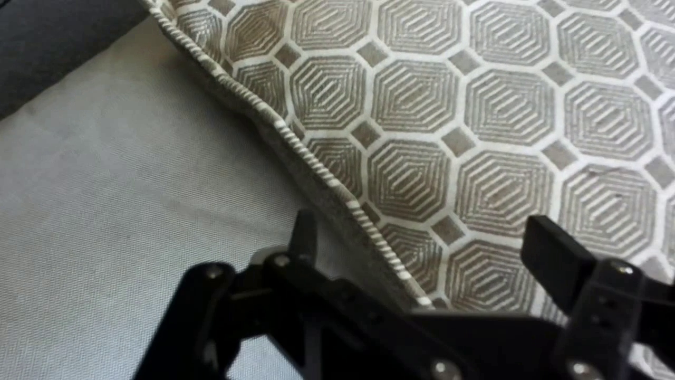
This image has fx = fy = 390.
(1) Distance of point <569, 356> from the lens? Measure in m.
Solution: 0.072m.
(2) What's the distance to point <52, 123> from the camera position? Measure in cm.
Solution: 28.2cm.
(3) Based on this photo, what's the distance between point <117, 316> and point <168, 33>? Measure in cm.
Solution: 18.1cm.
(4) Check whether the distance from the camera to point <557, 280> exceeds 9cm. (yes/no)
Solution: Yes.
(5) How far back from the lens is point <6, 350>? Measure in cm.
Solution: 21.8cm.
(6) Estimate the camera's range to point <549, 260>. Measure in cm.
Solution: 13.9cm.
